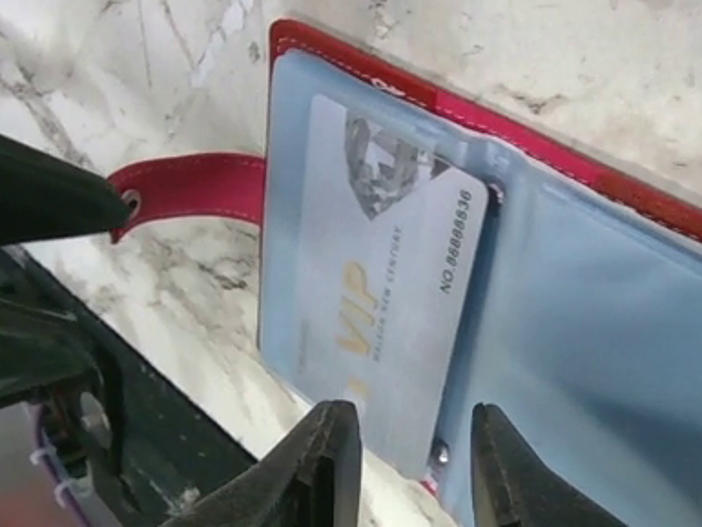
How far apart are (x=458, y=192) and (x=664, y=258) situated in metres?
0.048

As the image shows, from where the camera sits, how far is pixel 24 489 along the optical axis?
1.985 feet

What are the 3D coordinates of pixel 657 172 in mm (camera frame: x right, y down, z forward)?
(54, -16, 135)

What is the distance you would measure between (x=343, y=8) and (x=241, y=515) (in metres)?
0.133

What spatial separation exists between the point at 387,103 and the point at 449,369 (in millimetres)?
61

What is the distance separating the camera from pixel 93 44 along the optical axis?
303mm

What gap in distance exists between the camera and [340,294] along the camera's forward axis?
20.1cm

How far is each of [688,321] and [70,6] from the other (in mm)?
262

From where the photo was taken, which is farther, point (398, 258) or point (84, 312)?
point (84, 312)

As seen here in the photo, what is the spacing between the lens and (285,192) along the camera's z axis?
20.7cm

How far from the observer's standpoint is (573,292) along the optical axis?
146mm

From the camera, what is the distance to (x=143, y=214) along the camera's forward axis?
0.226 metres

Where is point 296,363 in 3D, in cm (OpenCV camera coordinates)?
(-1.5, 2.9, 22.7)

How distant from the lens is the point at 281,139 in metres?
0.201

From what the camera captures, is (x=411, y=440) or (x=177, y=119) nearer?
(x=411, y=440)

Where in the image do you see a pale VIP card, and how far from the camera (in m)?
(392,298), 0.187 m

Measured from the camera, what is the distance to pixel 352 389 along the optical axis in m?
0.210

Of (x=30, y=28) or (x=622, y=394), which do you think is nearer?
(x=622, y=394)
